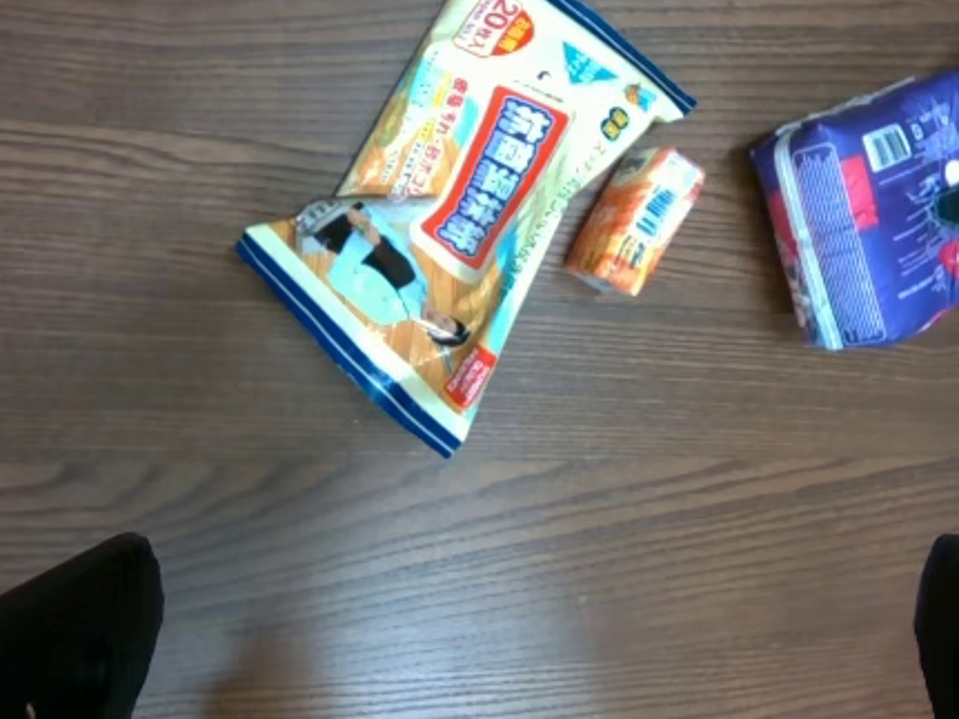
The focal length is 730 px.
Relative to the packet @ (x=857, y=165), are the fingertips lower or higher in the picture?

In the picture, the fingertips appear lower than the packet @ (x=857, y=165).

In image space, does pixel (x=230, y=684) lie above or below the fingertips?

Pixel (x=230, y=684) appears below the fingertips in the photo.

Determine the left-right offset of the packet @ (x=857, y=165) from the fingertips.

6.7in to the right.

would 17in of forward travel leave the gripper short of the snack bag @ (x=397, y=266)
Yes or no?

no

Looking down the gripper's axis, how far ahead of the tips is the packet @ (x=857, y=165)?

About 11.7in, forward only.

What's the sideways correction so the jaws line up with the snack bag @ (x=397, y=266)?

Maybe 2.3in to the left.

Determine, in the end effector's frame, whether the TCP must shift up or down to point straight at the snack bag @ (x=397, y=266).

It's down.

